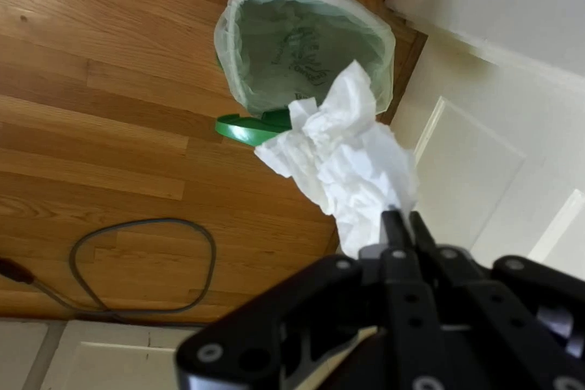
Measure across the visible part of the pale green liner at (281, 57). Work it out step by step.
Actual size ≈ 28.9 cm
Edge pixels: (218, 57), (393, 57)
Size in the image = 393 - 218 = 175 px
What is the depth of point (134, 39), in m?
0.757
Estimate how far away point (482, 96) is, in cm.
68.4
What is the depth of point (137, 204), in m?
0.945
